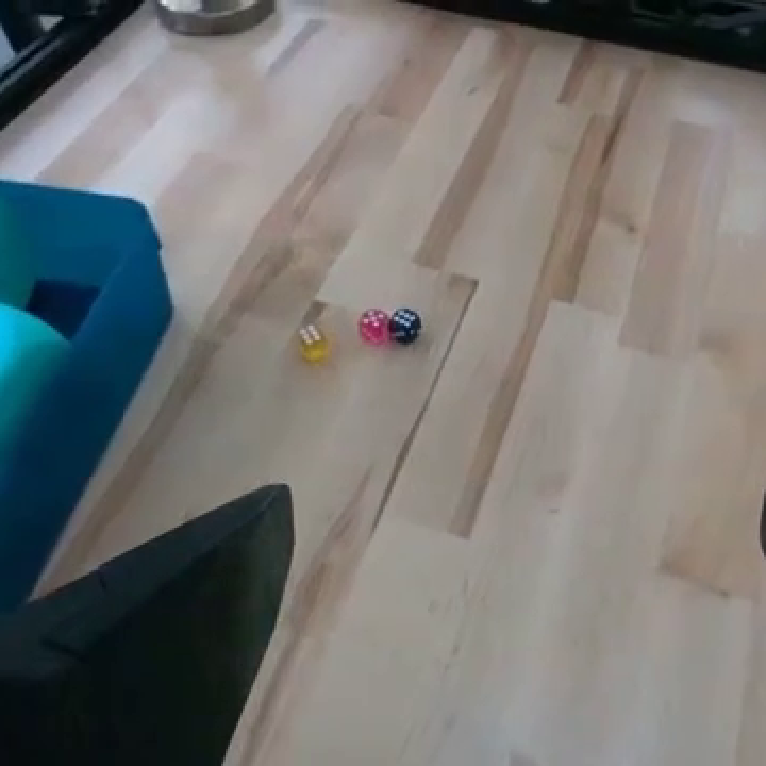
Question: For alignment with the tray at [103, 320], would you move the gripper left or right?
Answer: Left!

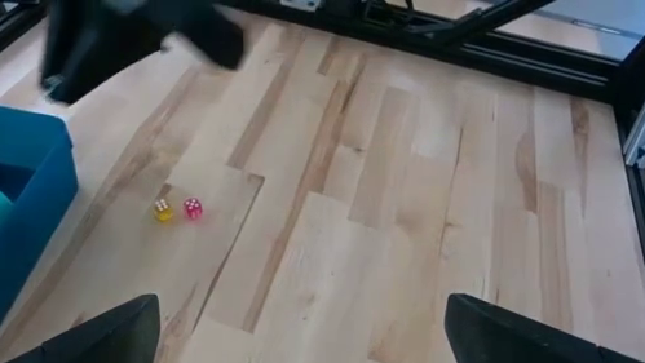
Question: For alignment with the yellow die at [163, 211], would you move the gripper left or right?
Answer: Left!

